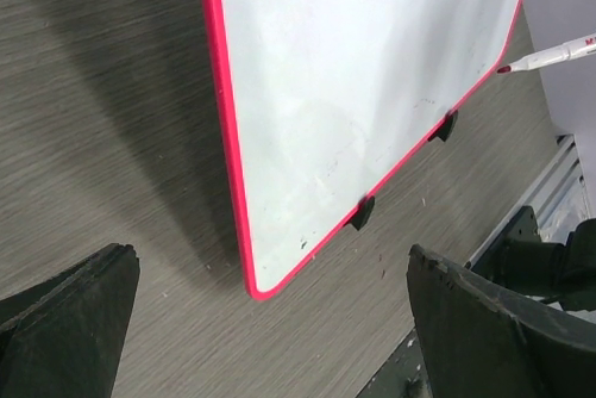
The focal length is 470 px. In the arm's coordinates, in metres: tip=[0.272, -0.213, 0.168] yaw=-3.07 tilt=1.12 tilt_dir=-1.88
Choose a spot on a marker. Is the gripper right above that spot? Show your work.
Marker: at (554, 54)
Where the gripper would land: (109, 253)
Error right in the image: about 0.175 m
Error up in the image: about 0.108 m
Image right, in the arm's axes = (cos(yaw), sin(yaw)) = (cos(-3.07), sin(-3.07)) = (-0.997, -0.072)
Image up, in the arm's axes = (-sin(yaw), cos(yaw)) = (0.072, -0.997)
Move = error right * image right + error up * image up = 0.175 * (-0.997, -0.072) + 0.108 * (0.072, -0.997) = (-0.167, -0.120) m
Target = tip + move = (0.272, -0.213) + (-0.167, -0.120) = (0.105, -0.333) m
Length of the move = sqrt((-0.167)^2 + (-0.120)^2) = 0.206 m
Lined up (within 0.02 m)? 0.206 >= 0.02, so no
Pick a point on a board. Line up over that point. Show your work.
Board: at (364, 64)
Where the gripper would land: (109, 253)
Error right in the image: about 0.113 m
Error up in the image: about 0.111 m
Image right, in the arm's axes = (cos(yaw), sin(yaw)) = (cos(-3.07), sin(-3.07)) = (-0.997, -0.072)
Image up, in the arm's axes = (-sin(yaw), cos(yaw)) = (0.072, -0.997)
Move = error right * image right + error up * image up = 0.113 * (-0.997, -0.072) + 0.111 * (0.072, -0.997) = (-0.105, -0.119) m
Target = tip + move = (0.272, -0.213) + (-0.105, -0.119) = (0.167, -0.332) m
Length of the move = sqrt((-0.105)^2 + (-0.119)^2) = 0.159 m
Lined up to begin with (within 0.02 m)? 0.159 >= 0.02, so no
